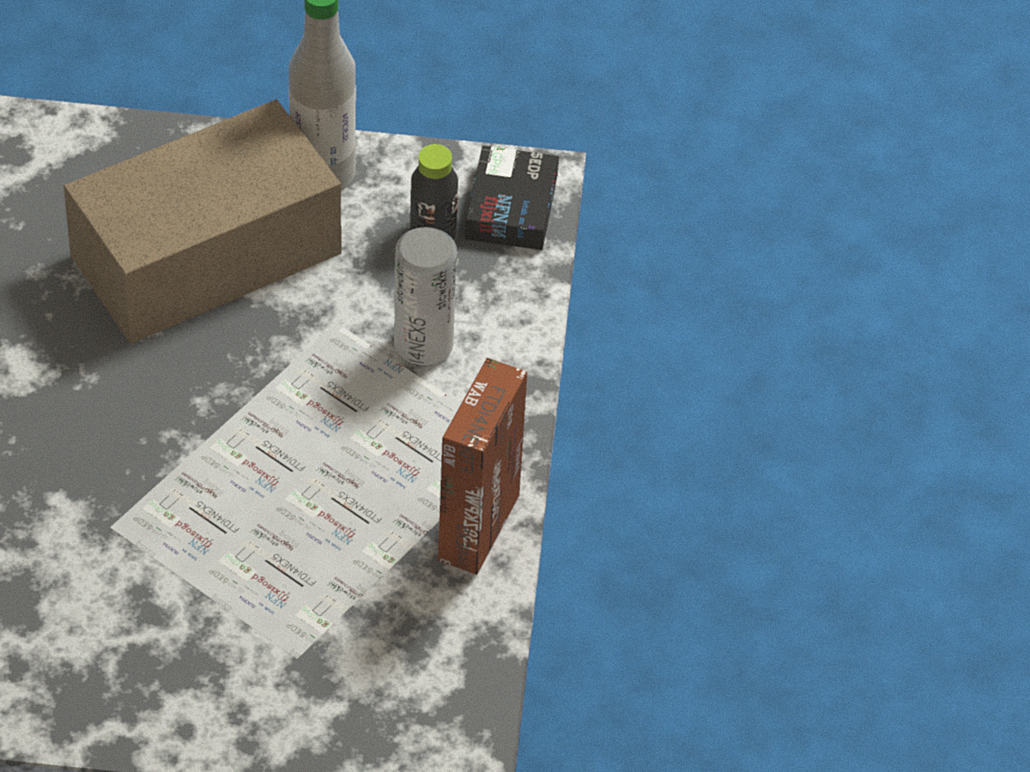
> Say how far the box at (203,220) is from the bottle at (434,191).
Roughly 0.21 metres.
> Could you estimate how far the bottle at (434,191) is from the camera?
Roughly 3.10 metres.
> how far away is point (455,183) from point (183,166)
Roughly 0.24 metres.
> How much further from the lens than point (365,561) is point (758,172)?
Roughly 1.46 metres.
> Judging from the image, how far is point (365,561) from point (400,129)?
Roughly 1.56 metres.
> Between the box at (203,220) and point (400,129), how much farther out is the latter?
Roughly 1.38 metres.
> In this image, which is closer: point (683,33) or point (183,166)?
Point (183,166).
